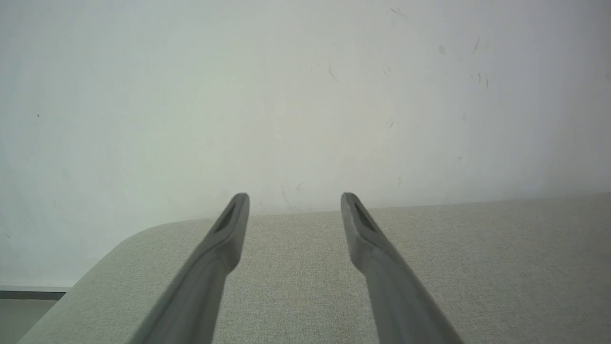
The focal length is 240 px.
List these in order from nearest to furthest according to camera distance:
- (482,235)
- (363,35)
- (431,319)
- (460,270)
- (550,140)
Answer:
(431,319)
(460,270)
(482,235)
(363,35)
(550,140)

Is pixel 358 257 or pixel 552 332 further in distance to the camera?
pixel 552 332

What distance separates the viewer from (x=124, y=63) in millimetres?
440

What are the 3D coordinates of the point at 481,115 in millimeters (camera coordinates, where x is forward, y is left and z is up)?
(467, -358, 114)

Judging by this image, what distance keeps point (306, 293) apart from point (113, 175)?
55.7 cm

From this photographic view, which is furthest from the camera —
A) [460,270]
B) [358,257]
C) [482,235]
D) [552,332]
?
[482,235]

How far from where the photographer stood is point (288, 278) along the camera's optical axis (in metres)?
0.27

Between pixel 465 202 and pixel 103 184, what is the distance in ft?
2.86

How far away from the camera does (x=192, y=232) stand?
40.2 centimetres

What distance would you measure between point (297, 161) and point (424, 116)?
27.9 cm

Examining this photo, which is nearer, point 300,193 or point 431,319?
point 431,319

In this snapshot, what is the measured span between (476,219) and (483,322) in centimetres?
19.7

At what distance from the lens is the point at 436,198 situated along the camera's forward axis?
1.804 feet

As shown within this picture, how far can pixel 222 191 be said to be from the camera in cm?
55.6

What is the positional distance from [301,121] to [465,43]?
33.5cm

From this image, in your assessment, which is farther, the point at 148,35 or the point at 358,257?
the point at 148,35

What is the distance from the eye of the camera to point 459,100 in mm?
456

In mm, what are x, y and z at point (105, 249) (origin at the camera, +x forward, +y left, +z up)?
(644, 563, -219)

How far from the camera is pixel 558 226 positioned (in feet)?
1.03

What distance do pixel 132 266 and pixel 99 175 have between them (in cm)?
34.8

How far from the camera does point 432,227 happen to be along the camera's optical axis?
34.4 cm

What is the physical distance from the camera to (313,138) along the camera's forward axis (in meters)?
0.50

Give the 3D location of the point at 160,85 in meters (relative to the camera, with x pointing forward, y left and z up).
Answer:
(0.456, 0.289, 0.172)
